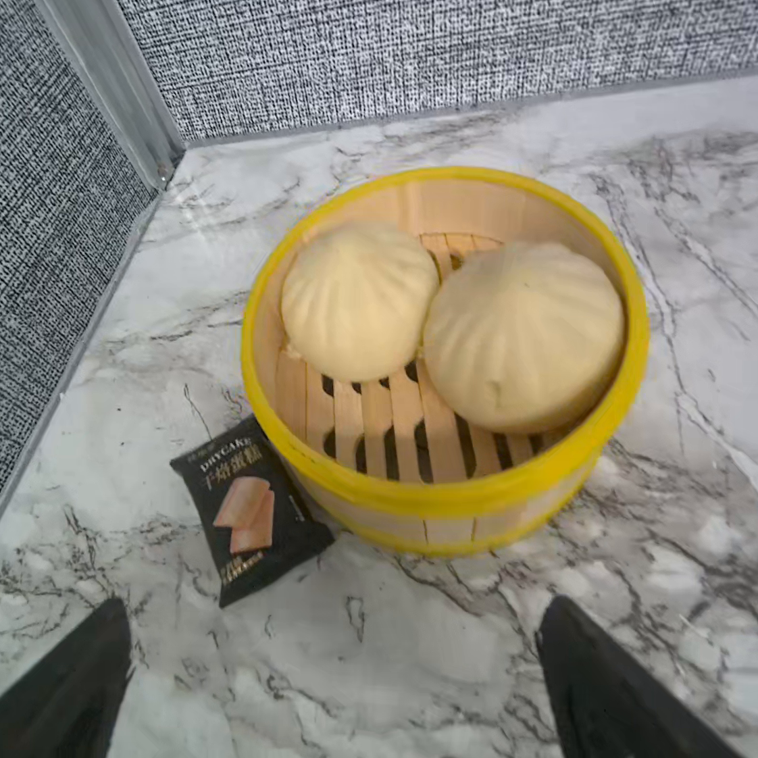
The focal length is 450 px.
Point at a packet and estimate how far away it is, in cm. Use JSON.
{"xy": [252, 511], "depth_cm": 20.4}
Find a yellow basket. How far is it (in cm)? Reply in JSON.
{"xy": [434, 504], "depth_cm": 14.7}
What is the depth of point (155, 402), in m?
0.276
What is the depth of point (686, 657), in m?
0.161
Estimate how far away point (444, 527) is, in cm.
16.6
